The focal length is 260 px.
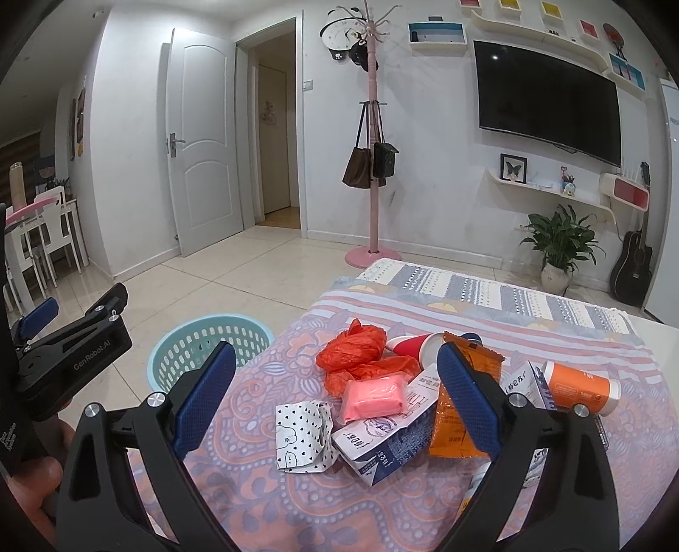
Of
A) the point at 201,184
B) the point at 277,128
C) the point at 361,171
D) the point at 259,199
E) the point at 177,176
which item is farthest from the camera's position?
the point at 277,128

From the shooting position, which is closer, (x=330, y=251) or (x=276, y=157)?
(x=330, y=251)

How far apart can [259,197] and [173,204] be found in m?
1.111

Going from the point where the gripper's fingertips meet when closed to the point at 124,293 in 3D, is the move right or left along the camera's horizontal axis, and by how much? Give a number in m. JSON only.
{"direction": "left", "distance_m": 0.163}

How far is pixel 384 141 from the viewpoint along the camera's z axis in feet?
5.164

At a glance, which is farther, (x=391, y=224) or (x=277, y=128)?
(x=277, y=128)

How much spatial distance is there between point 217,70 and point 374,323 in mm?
2558

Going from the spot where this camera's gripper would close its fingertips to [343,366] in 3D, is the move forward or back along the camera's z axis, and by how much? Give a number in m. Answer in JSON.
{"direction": "forward", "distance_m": 0.148}

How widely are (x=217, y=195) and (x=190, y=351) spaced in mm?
1951

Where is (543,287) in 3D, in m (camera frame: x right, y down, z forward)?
(1.259, 0.071, 1.256)

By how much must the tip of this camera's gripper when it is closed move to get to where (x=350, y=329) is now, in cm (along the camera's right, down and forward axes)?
(1.2, 2.9, 18.9)

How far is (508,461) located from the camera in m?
0.043

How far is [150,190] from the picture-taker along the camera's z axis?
1.527 m

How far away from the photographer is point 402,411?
19.8 centimetres

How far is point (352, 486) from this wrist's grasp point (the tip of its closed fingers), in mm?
165

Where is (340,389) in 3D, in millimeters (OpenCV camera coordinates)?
(1, 119, 257)

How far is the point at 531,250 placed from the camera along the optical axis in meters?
1.394

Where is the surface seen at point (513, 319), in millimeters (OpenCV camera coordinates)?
(321, 79, 401)

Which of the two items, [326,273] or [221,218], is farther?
[221,218]

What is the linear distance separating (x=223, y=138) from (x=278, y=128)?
123.4cm

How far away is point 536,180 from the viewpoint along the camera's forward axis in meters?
1.217

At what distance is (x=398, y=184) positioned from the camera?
5.462ft

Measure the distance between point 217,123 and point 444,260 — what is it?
2.193 m

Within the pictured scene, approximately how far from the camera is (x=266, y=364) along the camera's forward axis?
1.070 ft

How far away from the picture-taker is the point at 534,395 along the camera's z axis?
0.188 m

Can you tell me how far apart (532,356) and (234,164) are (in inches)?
101.17

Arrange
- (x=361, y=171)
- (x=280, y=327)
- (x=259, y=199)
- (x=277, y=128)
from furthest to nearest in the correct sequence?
(x=277, y=128) → (x=259, y=199) → (x=361, y=171) → (x=280, y=327)
